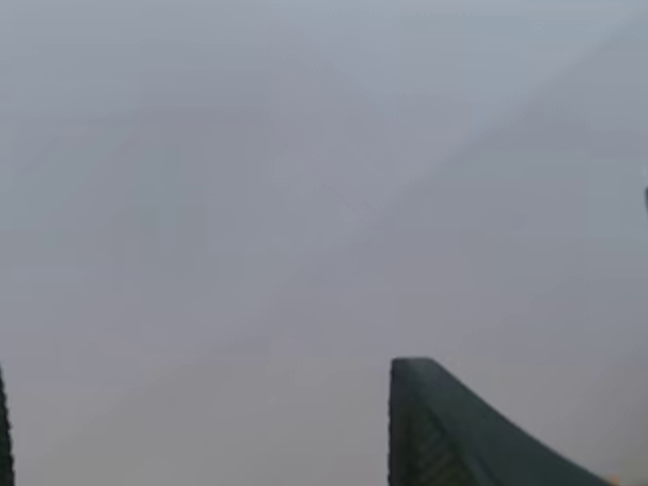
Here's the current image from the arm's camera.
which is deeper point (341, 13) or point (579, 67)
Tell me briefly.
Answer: Point (579, 67) is further away.
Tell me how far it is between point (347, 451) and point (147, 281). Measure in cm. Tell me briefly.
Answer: They're about 23 centimetres apart.
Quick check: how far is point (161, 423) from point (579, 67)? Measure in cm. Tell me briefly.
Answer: 39 centimetres or so.
